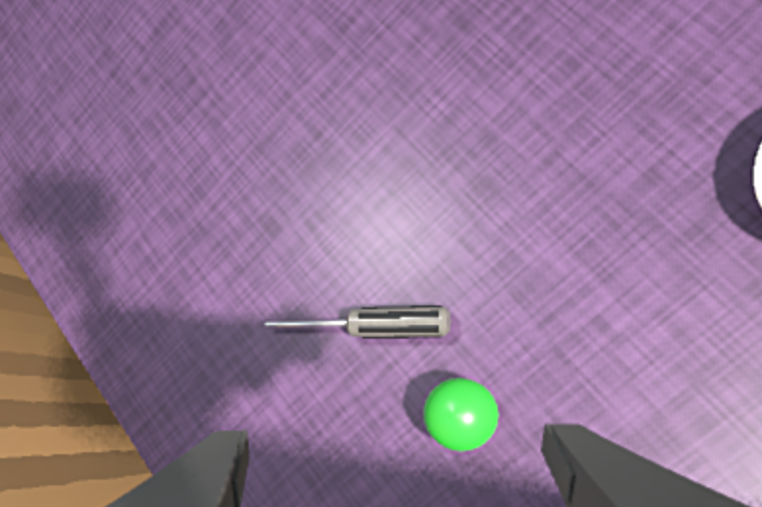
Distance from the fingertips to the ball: 0.226 m.
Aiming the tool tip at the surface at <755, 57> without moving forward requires 0.232 m right and 0.077 m up.
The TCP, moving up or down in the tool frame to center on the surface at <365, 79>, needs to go 0.056 m up.
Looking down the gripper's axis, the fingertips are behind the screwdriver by 0.255 m.
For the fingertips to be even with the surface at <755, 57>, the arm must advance 0.287 m.
